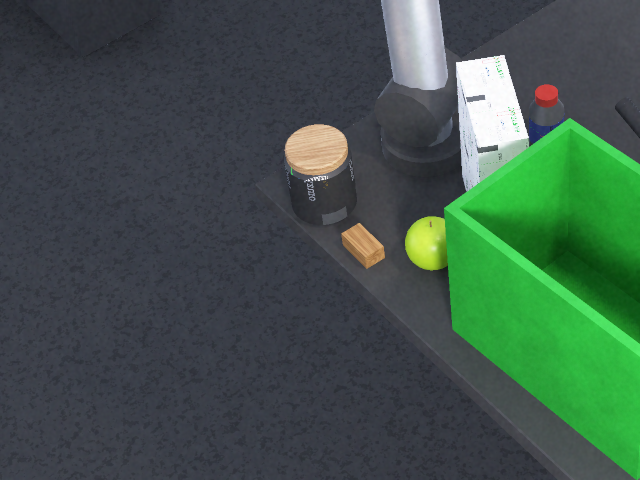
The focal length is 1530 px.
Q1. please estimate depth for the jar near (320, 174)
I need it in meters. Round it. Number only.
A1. 1.9

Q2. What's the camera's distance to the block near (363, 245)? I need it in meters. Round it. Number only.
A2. 2.0

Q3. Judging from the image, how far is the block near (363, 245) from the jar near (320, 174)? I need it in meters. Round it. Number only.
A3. 0.1

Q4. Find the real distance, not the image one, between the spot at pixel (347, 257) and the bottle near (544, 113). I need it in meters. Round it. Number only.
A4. 0.3

